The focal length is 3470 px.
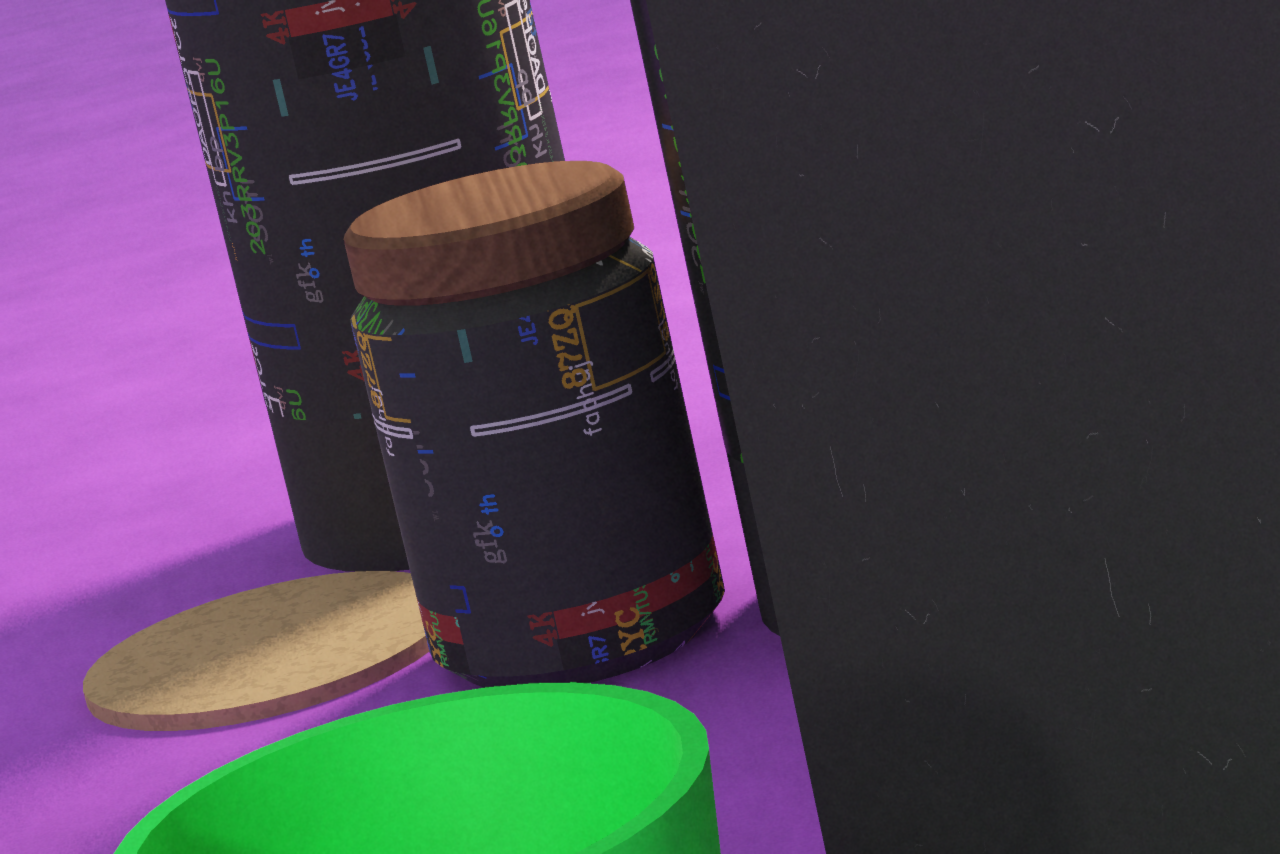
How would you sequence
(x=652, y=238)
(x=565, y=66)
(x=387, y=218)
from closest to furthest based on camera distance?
(x=387, y=218)
(x=652, y=238)
(x=565, y=66)

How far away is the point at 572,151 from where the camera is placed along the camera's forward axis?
1.345 meters

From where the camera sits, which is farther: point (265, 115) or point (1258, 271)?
point (265, 115)

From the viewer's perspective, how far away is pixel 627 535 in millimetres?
739

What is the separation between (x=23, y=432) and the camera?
1086 millimetres

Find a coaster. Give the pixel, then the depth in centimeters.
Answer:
[260, 653], 80.5 centimeters

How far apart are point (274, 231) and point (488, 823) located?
43.1cm

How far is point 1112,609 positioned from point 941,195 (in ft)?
0.192

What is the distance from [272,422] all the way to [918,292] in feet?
1.400

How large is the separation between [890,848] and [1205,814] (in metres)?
0.111

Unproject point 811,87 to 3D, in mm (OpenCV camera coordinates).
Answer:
(24, -47, 484)

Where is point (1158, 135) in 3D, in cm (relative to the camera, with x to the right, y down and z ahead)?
(5.9, -3.3, 39.7)

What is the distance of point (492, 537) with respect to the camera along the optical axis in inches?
28.98

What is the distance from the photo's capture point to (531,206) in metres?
0.729

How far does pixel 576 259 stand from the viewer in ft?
2.386

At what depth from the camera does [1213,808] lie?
43.4 centimetres

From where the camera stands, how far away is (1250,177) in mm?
381

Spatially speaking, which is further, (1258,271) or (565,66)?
(565,66)
